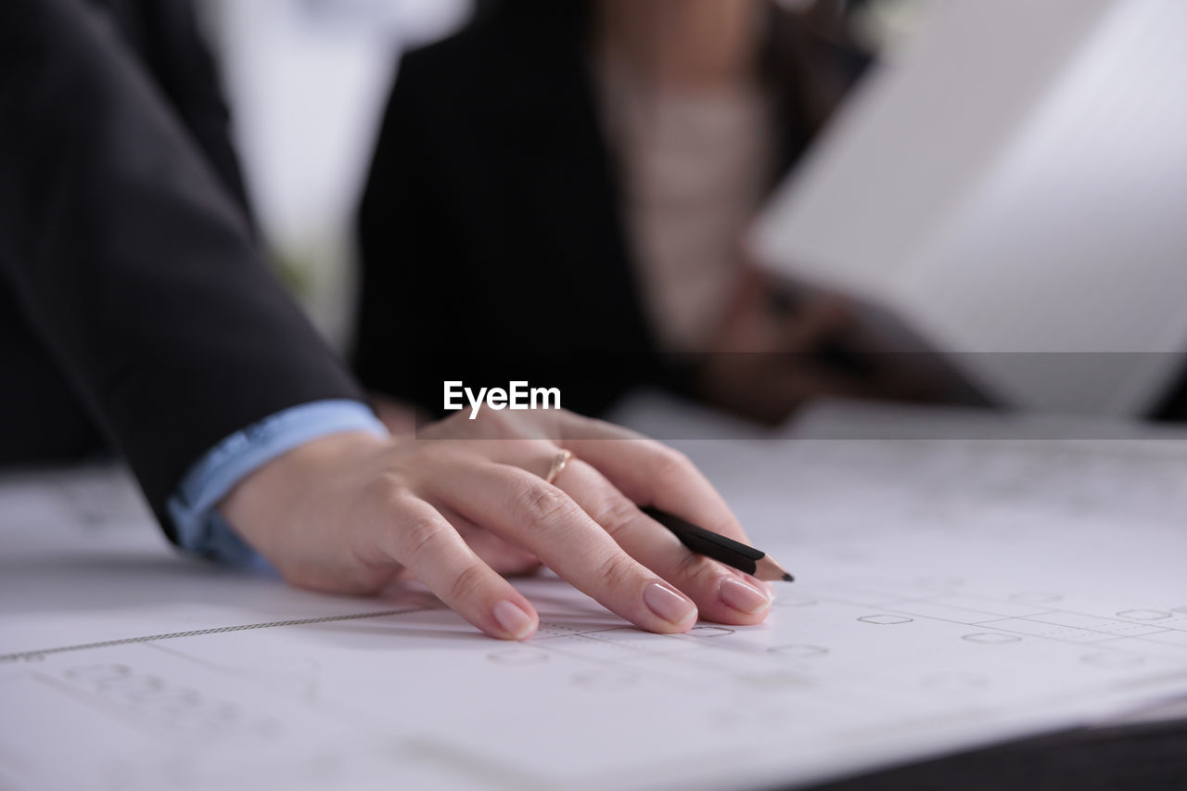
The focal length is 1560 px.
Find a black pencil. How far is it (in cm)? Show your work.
Position in the image: (721, 548)
Endpoints: (643, 510), (793, 580)
Size in pixels = √((793 - 643)² + (580 - 510)²) = 166 px
True size ≈ 5.2 cm
Depth = focal length · true size / size in pixels = 1560 · 5.2 / 166 = 48.9 cm
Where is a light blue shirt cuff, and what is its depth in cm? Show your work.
Position in the image: (246, 462)
Endpoints: (177, 536), (350, 401)
Size in pixels = √((350 - 177)² + (536 - 401)²) = 219 px
True size ≈ 7.9 cm
Depth = focal length · true size / size in pixels = 1560 · 7.9 / 219 = 56.3 cm
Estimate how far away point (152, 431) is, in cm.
56.1
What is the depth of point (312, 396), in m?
0.563
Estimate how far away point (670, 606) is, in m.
0.470
